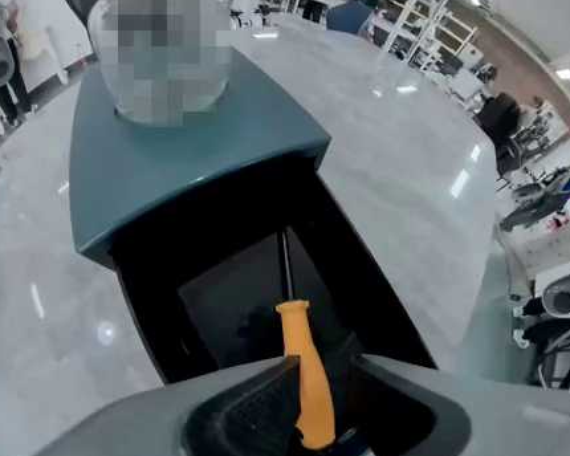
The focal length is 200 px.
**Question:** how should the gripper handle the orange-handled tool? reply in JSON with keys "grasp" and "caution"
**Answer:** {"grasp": "hold it firmly by the handle", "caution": "keep the metal shaft clear of the sides and of people"}

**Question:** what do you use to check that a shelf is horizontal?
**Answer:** A spirit level

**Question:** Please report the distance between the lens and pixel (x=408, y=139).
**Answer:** About 11.0 inches

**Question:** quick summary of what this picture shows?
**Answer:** A gripper's jaws are at an orange-handled screwdriver over an open black drawer in a teal unit, on a shiny grey table in a busy workspace.

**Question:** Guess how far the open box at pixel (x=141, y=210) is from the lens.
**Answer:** About 3.7 inches

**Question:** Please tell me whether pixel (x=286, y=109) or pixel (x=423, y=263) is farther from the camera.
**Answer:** Pixel (x=423, y=263)

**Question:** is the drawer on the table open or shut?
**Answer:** The drawer is open.

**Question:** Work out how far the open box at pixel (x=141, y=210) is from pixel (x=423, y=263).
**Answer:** About 9.4 inches

